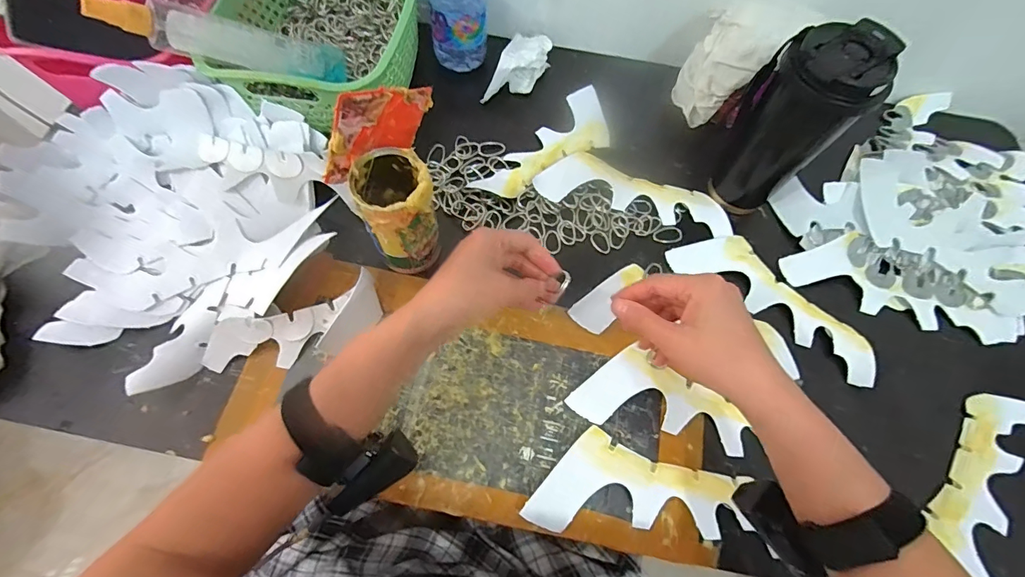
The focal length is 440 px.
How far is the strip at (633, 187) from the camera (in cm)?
50.9
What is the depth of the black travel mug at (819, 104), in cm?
44.0
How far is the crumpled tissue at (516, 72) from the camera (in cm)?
56.7
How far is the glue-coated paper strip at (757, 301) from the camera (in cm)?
46.9
